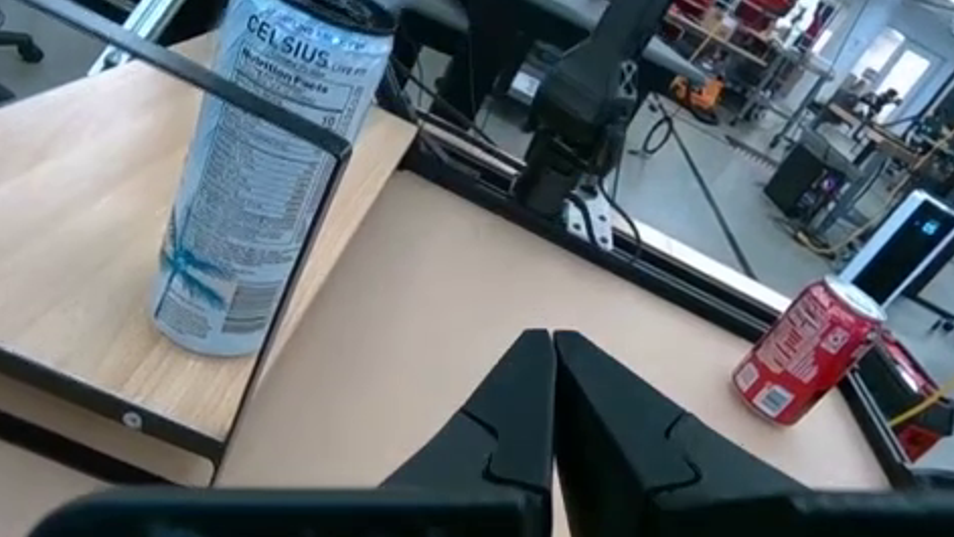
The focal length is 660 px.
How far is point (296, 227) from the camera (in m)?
0.246
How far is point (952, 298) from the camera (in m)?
4.308
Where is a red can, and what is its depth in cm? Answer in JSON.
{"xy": [799, 361], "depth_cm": 52.0}
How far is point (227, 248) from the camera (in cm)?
24.0
